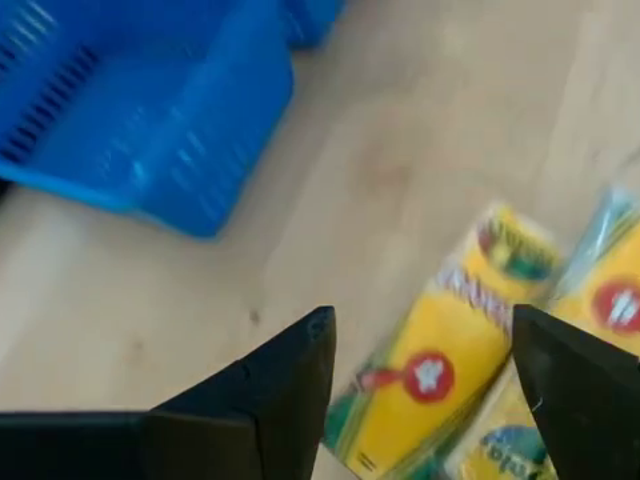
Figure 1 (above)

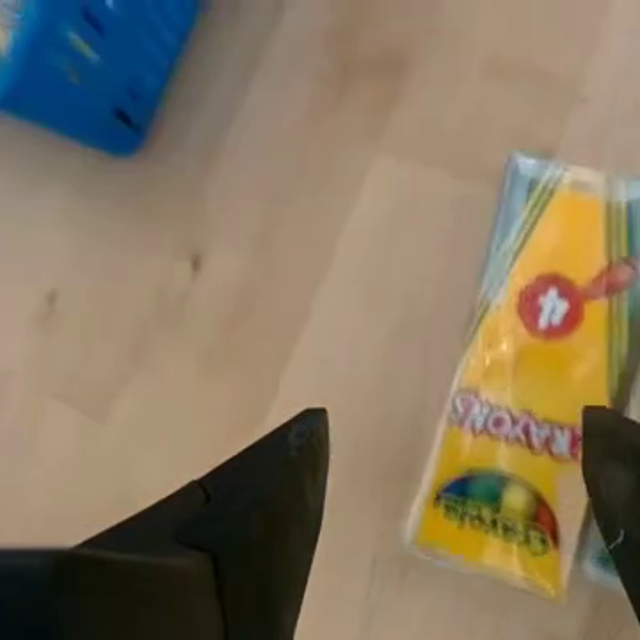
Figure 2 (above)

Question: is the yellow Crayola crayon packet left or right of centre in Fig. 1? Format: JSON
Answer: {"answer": "right"}

